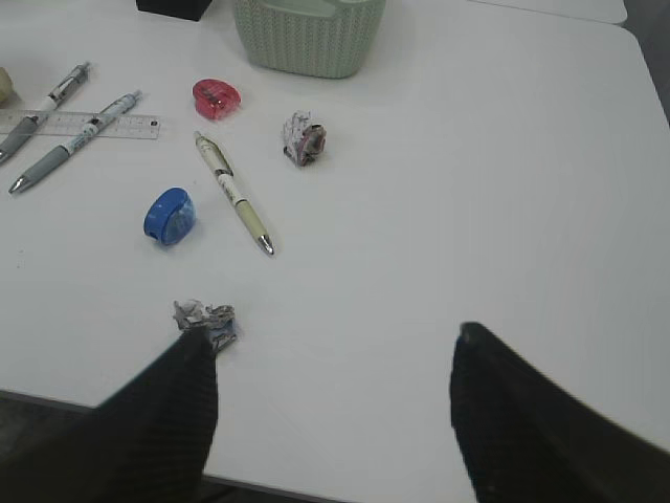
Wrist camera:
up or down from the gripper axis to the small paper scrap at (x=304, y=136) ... Down
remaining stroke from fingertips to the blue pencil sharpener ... 246 millimeters
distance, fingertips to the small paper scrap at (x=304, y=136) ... 336 millimeters
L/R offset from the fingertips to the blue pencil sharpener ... Left by 111 millimeters
